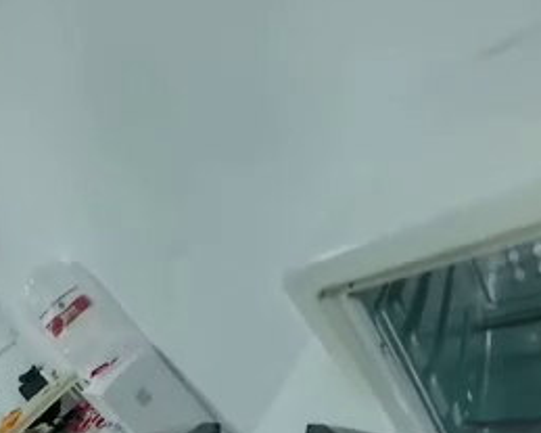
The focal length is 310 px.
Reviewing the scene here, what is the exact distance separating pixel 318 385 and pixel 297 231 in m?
0.275

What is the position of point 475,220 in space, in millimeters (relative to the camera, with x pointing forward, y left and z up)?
(103, -73, 0)

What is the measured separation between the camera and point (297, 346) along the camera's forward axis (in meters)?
0.704

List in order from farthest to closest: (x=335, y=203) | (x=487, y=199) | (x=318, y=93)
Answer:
(x=335, y=203)
(x=318, y=93)
(x=487, y=199)

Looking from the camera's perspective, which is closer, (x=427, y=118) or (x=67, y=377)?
(x=427, y=118)

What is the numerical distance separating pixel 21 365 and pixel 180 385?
15.530 feet

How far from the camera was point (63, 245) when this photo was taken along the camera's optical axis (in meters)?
1.158

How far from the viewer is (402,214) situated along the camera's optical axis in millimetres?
465

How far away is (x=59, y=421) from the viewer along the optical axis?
2954 mm

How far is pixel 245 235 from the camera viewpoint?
0.646 metres

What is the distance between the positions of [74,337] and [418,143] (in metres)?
1.227

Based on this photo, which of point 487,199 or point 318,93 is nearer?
point 487,199

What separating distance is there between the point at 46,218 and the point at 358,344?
1.374 metres

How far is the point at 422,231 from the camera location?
115mm

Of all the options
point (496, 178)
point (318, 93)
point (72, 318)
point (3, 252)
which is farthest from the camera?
point (3, 252)

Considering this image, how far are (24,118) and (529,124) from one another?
1316 millimetres

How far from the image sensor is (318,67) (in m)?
0.443

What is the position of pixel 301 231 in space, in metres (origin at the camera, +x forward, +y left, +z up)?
(0.572, -0.057, -0.026)

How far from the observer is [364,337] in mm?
157

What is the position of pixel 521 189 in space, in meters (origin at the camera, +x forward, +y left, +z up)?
(0.091, -0.083, 0.012)

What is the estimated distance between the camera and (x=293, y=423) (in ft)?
1.365

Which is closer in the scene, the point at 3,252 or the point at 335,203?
the point at 335,203

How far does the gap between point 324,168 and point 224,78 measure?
0.745 ft
